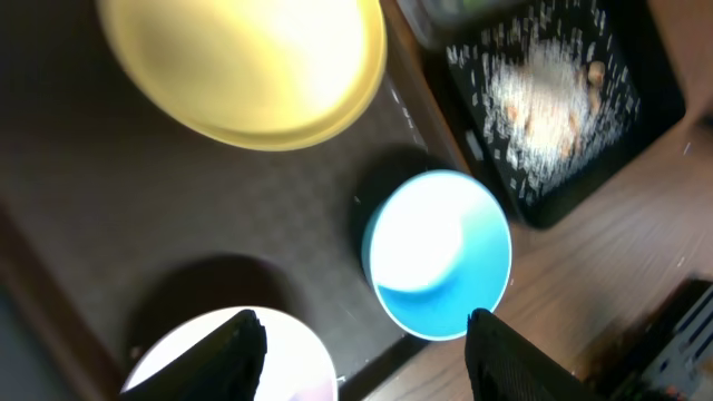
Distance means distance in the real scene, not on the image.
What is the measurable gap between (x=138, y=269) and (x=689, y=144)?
61.2 centimetres

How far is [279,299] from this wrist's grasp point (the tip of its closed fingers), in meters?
0.178

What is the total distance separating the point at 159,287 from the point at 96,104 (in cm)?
12.2

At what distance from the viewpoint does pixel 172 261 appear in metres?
0.235

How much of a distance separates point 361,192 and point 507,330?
0.212 m

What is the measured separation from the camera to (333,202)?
27.7 cm

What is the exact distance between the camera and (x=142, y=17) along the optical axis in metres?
0.228

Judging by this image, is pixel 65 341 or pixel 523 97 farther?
pixel 523 97

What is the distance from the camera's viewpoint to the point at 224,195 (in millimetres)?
248

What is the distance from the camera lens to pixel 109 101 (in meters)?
0.225

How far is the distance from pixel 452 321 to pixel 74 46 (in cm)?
31.0

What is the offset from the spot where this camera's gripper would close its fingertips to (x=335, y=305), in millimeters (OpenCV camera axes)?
(-17, 46, 180)

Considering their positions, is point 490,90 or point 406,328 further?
point 490,90

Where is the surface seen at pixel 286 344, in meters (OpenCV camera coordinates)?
(-0.045, 0.089, 0.223)

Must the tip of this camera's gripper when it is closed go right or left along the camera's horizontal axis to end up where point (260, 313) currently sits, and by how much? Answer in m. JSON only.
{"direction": "left", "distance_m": 0.056}

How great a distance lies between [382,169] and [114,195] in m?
0.187

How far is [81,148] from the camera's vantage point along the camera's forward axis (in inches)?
8.62

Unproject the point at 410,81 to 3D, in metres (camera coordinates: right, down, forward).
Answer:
(0.043, -0.101, 0.305)

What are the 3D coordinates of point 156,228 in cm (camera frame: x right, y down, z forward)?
(-13.1, 1.8, 23.3)

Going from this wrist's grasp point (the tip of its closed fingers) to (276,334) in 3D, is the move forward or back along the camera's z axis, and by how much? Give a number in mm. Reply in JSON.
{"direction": "forward", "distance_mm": 124}

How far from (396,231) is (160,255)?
0.167 meters

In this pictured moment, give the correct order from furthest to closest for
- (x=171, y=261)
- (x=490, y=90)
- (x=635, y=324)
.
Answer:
(x=635, y=324)
(x=490, y=90)
(x=171, y=261)

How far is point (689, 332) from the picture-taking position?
39.5 cm

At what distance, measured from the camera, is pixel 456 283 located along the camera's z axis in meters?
0.295

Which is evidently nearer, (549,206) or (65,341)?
(65,341)

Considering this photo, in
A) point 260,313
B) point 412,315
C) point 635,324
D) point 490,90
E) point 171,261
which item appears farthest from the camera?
point 635,324

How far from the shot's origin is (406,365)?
0.971 ft
